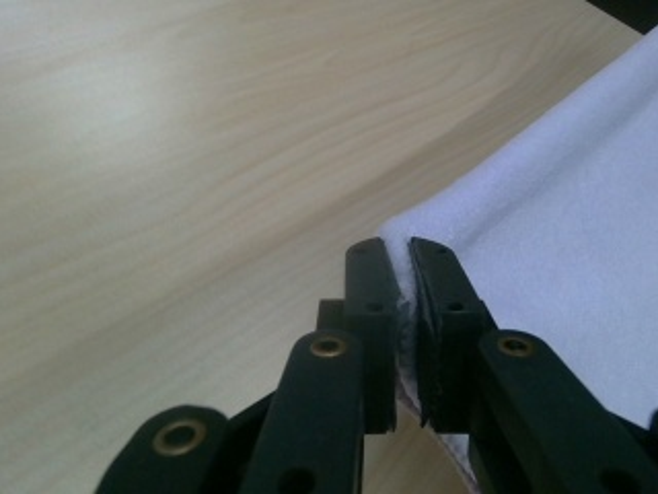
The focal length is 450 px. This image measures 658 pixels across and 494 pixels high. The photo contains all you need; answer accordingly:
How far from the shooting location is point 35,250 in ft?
0.632

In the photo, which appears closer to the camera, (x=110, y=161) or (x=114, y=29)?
(x=110, y=161)

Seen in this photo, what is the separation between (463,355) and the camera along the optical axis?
3.00 inches

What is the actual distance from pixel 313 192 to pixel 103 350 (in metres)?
0.124

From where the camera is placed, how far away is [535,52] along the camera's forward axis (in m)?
0.398

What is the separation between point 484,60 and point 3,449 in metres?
0.391

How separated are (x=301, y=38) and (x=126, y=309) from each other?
238 millimetres

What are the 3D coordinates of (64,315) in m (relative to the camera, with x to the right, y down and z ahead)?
(-0.102, 0.027, 0.178)

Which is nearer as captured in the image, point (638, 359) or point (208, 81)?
point (638, 359)

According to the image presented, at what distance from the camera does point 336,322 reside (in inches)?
3.31

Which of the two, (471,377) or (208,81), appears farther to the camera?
(208,81)

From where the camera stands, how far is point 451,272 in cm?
8.9

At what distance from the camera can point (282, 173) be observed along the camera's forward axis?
9.65 inches

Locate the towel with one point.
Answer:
(636,237)

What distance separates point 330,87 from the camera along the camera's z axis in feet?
0.986

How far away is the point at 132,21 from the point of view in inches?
11.78

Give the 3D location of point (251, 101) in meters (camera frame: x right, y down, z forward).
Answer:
(-0.047, -0.089, 0.276)

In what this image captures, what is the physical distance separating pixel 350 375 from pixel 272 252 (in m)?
0.153
